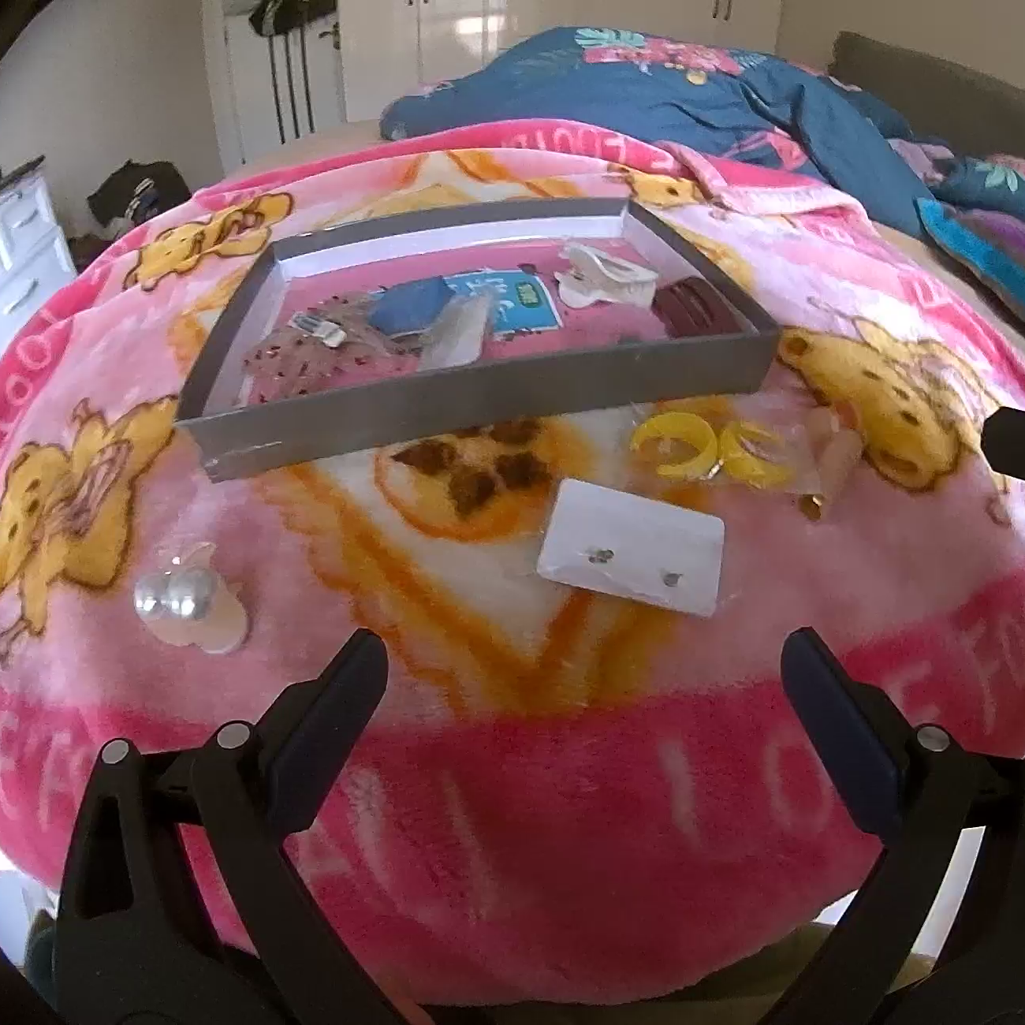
Query: how long the white earring card located at (x=632, y=556) is? Use centimeters. A rough figure will do.
Result: around 6 cm
Query: How much distance separates the camera from the grey box located at (x=496, y=406)? Use centimeters. A rough figure will do.
Result: around 21 cm
Query: As seen in the photo, which lies farther from the camera: the white earring card located at (x=632, y=556) or the blue floral duvet located at (x=661, y=95)?
Result: the blue floral duvet
Query: distance from the pink blanket located at (x=582, y=788) to the blue floral duvet located at (x=661, y=95)? Use centimeters. A rough figure will do.
Result: around 71 cm
Query: What distance separates the pink blanket located at (x=582, y=788) from the camera? Use centimeters. A rough figure will do.
Result: around 13 cm
